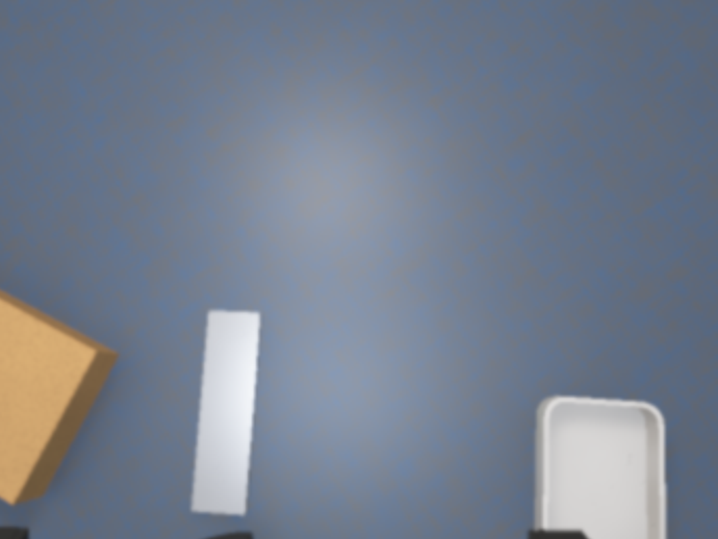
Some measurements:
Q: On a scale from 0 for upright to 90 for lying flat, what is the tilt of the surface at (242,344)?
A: 90 degrees
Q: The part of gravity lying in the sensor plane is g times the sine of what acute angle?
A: 9 degrees
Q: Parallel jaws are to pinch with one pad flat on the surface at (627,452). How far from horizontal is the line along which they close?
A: 90 degrees
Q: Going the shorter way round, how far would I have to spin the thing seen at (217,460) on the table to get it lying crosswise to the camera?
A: 87 degrees
